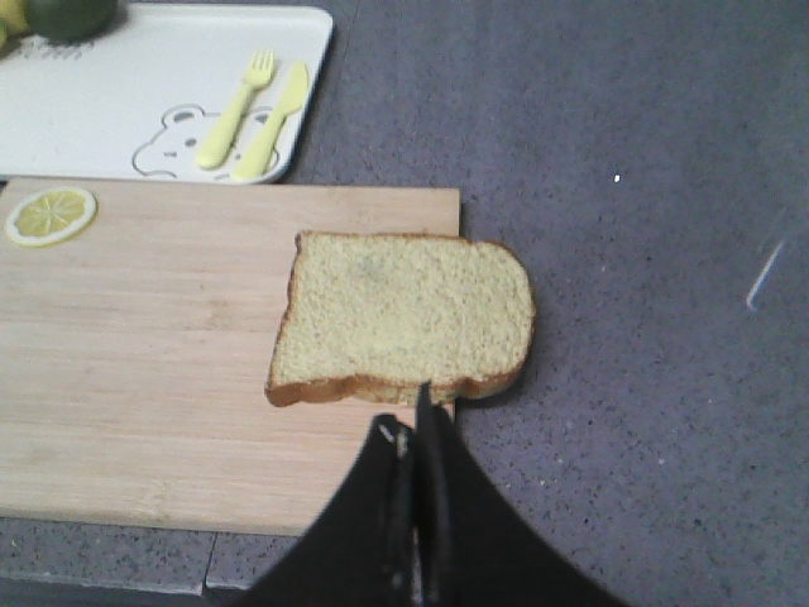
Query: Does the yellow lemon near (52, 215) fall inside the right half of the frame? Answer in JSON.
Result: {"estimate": "no"}
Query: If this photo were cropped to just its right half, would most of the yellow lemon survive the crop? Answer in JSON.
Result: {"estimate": "no"}
